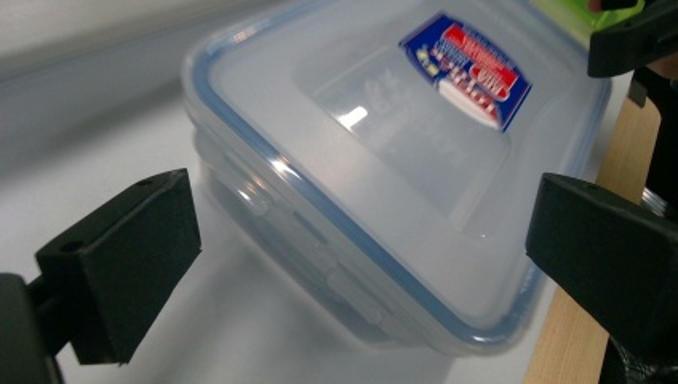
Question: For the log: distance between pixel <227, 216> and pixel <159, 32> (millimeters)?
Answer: 106 millimeters

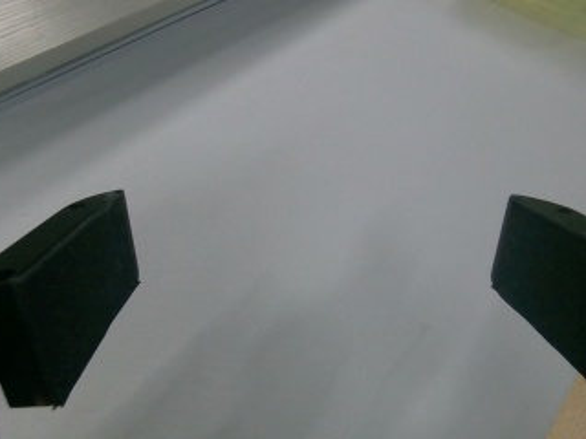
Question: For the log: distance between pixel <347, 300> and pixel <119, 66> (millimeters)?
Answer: 169 millimeters

